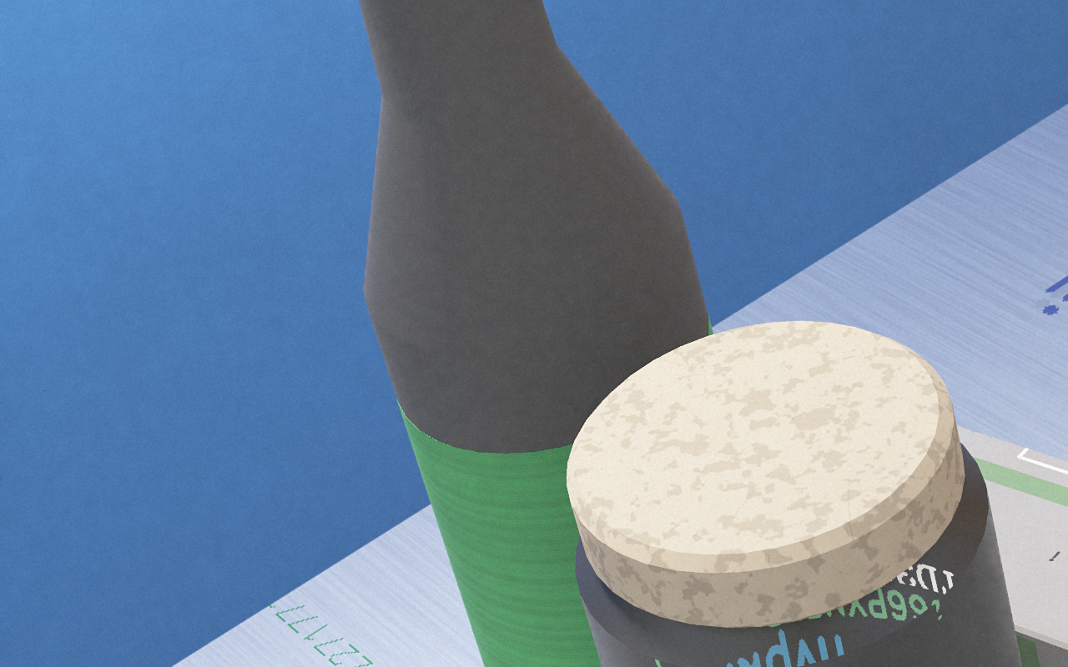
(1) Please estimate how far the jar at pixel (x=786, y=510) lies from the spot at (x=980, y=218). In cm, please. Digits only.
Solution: 33
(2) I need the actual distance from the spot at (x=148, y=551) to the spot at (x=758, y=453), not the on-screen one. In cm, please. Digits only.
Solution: 42
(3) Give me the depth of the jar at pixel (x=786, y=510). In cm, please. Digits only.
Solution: 49
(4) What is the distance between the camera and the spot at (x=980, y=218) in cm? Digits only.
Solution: 81
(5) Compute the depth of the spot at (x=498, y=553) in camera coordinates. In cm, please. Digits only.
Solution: 60
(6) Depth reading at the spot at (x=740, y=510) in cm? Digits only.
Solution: 50
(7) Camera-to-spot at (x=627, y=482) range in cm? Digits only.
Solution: 51
